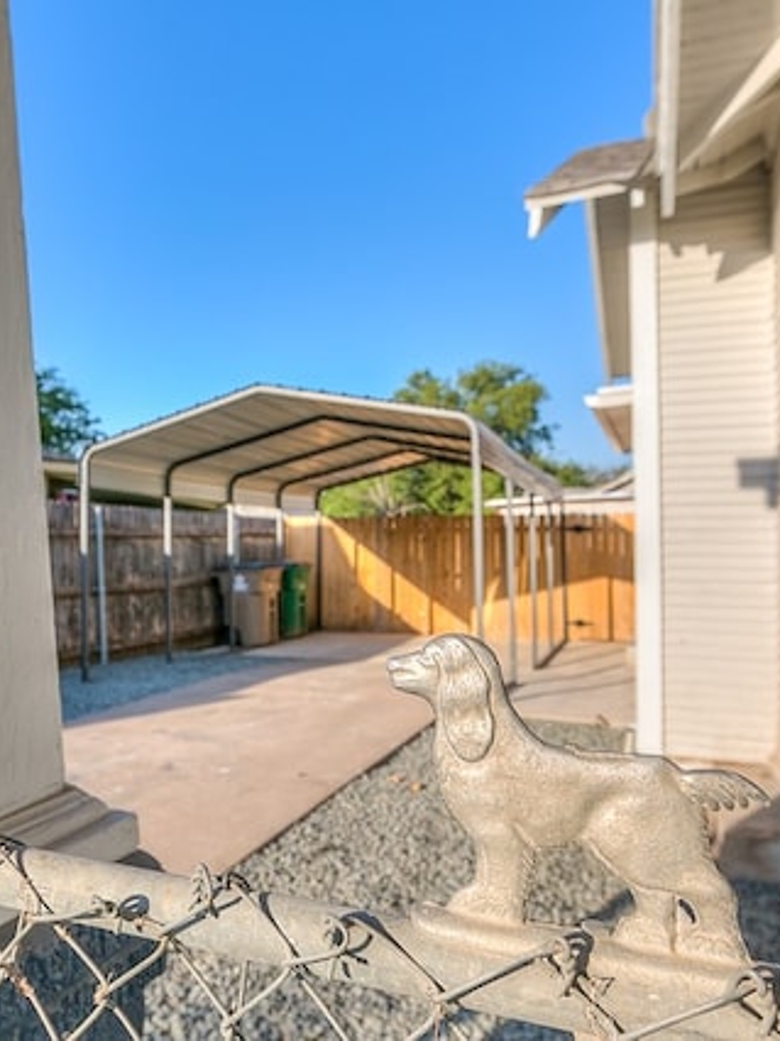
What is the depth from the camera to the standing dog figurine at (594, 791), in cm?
66.6
